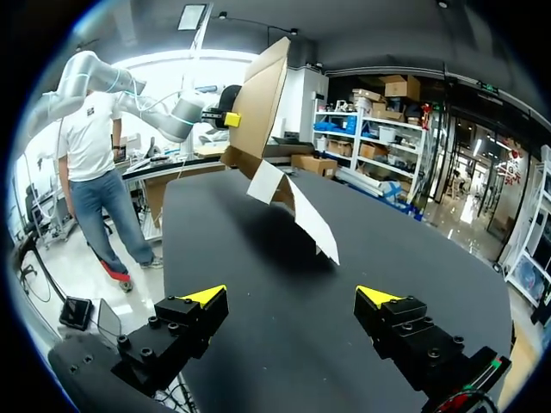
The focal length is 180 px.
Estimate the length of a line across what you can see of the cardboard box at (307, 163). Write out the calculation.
Actual span ≈ 62.8 cm
Edges: (291, 159), (336, 170)
Apparent span = √((336 − 291)² + (170 − 159)²) = 46 px
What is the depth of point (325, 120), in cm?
338.8
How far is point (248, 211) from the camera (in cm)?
46.4
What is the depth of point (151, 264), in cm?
115.9
